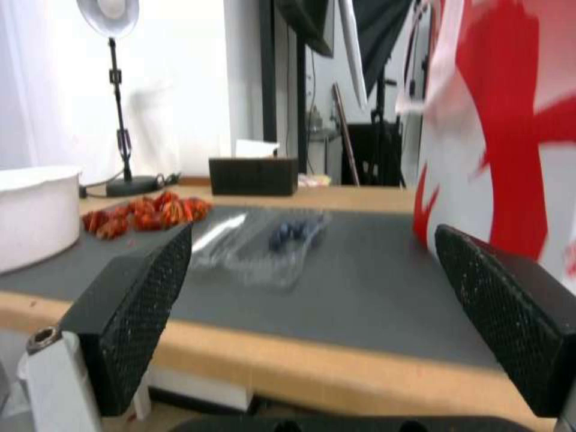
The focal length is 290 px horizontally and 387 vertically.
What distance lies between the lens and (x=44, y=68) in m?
1.059

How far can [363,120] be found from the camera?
8.697 feet

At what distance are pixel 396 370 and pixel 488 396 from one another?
0.065m

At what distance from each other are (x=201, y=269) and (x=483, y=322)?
0.355 m

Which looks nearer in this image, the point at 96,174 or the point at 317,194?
the point at 317,194

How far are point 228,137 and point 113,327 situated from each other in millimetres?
914

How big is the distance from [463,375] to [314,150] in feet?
5.572

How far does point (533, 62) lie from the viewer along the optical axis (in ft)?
0.699

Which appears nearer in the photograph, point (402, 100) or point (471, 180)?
point (471, 180)

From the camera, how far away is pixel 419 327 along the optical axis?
28.3 centimetres

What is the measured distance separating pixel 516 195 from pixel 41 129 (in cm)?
146.8

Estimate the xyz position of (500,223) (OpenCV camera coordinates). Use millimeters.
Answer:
(186, 3, 252)

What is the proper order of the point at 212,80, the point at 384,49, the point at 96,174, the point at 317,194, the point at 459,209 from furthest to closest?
the point at 384,49 → the point at 96,174 → the point at 212,80 → the point at 317,194 → the point at 459,209

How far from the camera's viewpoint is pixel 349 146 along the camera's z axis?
2562mm

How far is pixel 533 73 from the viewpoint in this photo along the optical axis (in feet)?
0.698

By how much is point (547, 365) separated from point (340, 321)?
0.757 feet

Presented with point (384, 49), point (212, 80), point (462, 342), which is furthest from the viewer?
point (384, 49)

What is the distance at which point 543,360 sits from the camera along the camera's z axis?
71 millimetres

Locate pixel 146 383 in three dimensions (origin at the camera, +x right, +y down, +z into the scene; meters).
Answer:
(-0.598, 0.524, 1.220)

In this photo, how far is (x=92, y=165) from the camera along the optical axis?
108.9cm

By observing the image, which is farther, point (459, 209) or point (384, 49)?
point (384, 49)

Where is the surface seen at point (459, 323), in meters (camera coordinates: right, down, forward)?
(0.169, 0.078, 0.286)

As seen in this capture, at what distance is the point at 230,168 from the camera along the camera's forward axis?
2.530ft
